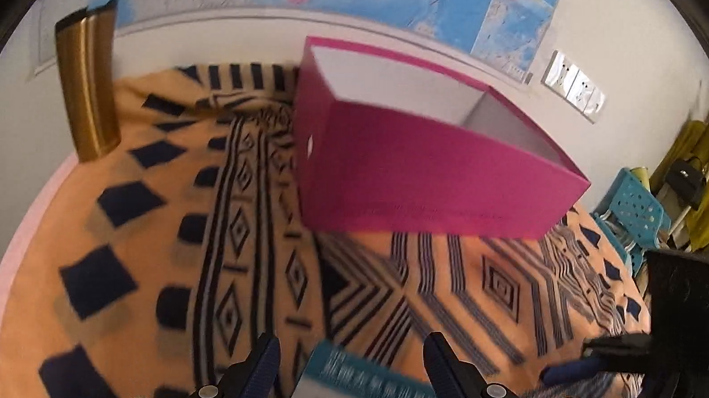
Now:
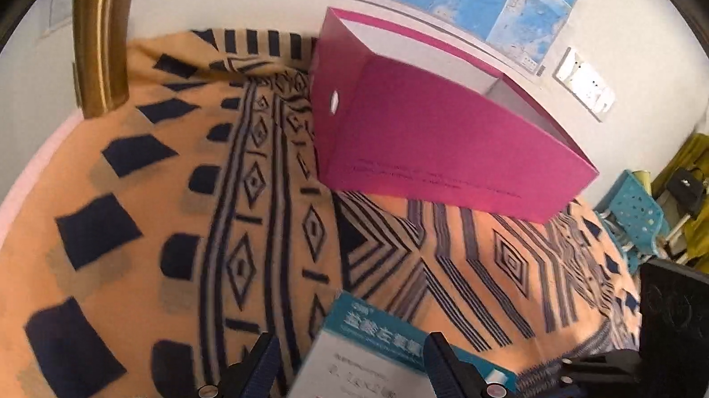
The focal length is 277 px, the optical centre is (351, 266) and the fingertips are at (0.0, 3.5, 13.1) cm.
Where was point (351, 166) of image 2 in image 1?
[332, 208]
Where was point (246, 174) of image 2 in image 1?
[232, 221]
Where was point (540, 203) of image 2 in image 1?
[533, 219]
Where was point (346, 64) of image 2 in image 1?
[319, 109]
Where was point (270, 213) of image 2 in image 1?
[255, 261]
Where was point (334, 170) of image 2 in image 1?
[314, 214]
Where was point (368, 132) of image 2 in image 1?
[344, 176]
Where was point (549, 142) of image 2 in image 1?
[535, 162]
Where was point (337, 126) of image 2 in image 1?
[314, 171]
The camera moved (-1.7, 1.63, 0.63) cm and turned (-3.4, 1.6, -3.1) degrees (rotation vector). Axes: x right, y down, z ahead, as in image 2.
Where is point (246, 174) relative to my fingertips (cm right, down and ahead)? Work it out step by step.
Same point in image 1: (232, 221)
Lens distortion: small
Corrected for the turn = (232, 221) rotated by (3.4, -1.6, 3.1) degrees = (224, 196)
Shift in x = 224 − 246 = -22 px
Pixels from centre = 224 − 351 = -127 px
Depth = (focal length × move right − pixels from centre × move ahead) ÷ shift = (277 × (-1.7) − (-127) × 0.63) ÷ (-22) = (-470.9 − (-80.01)) ÷ (-22) = -390.89 ÷ (-22) = 17.8 cm
Right of the camera ≈ -7.4 cm
Down from the camera ≈ -6.5 cm
Offset = (right, down, depth) − fingertips = (-7.4, -6.5, 17.8) − (0.0, 3.5, 13.1) = (-7.4, -10.0, 4.7) cm
Between the fingers? no
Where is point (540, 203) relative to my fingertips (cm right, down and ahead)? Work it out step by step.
Same point in image 1: (533, 219)
Lens distortion: too large to triangulate
Depth by eye ≈ 24.7 cm
Right of the camera ≈ 20.7 cm
Down from the camera ≈ -6.9 cm
Offset = (right, down, depth) − fingertips = (20.7, -6.9, 24.7) − (0.0, 3.5, 13.1) = (20.7, -10.4, 11.6) cm
Between the fingers? no
